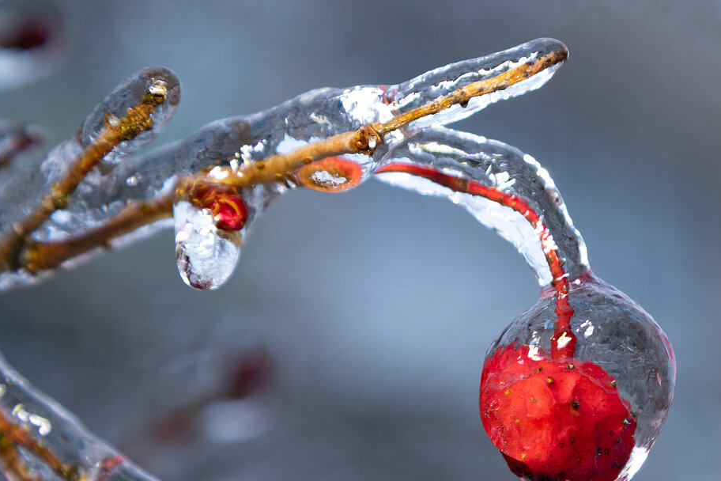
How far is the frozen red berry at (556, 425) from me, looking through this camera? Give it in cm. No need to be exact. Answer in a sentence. The frozen red berry at (556, 425) has a depth from the camera of 6 centimeters.
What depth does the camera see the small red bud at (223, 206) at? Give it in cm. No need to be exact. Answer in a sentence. The small red bud at (223, 206) appears at a camera distance of 6 centimeters.
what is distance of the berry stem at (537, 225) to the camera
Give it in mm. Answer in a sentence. From the viewpoint of this photo, the berry stem at (537, 225) is 65 millimeters away.
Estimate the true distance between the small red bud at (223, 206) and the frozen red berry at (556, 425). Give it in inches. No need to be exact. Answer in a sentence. Measured point to point, the small red bud at (223, 206) and the frozen red berry at (556, 425) are 1 inch apart.
